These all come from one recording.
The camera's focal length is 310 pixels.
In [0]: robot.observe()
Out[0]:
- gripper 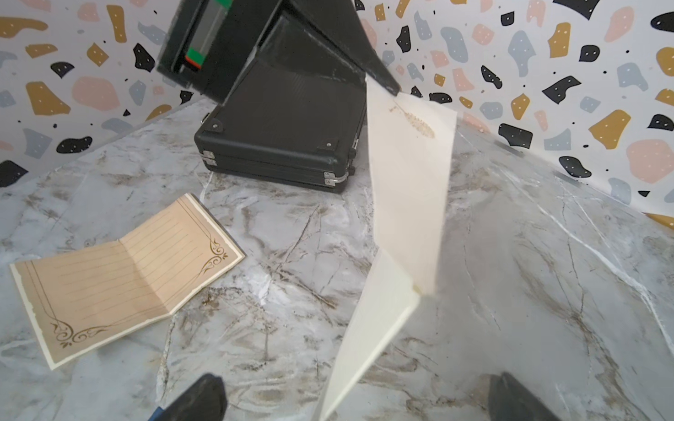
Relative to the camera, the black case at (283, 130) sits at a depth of 420 millimeters.
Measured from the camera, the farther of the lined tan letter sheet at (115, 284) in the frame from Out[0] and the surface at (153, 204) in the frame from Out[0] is the surface at (153, 204) in the frame from Out[0].
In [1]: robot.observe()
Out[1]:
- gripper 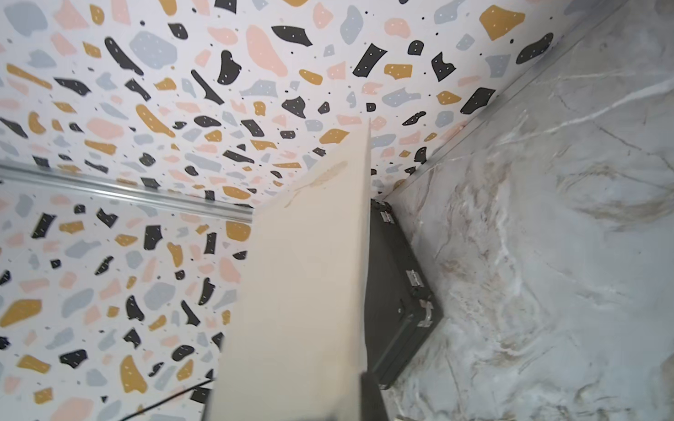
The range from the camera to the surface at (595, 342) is 270 millimeters.
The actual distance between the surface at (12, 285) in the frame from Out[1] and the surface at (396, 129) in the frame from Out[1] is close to 783 millimeters.
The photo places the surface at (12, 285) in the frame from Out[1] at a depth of 640 millimeters.
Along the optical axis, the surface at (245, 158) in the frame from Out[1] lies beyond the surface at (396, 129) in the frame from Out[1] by 93 millimeters.
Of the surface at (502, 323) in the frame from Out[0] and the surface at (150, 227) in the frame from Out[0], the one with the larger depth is the surface at (150, 227) in the frame from Out[0].
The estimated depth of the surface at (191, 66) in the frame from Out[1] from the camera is 453 millimeters.
